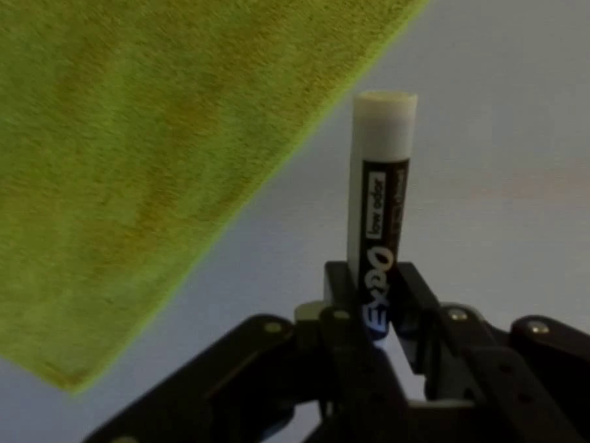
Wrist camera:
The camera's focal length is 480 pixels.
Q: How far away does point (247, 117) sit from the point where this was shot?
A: Its depth is about 0.236 meters.
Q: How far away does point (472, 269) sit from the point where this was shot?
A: Its depth is about 0.278 meters.
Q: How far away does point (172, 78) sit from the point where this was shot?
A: Its depth is about 0.228 meters.
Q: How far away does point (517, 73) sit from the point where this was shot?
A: Its depth is about 0.237 meters.
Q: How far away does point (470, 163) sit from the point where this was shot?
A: Its depth is about 0.253 meters.
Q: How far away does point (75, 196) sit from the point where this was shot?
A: Its depth is about 0.247 meters.
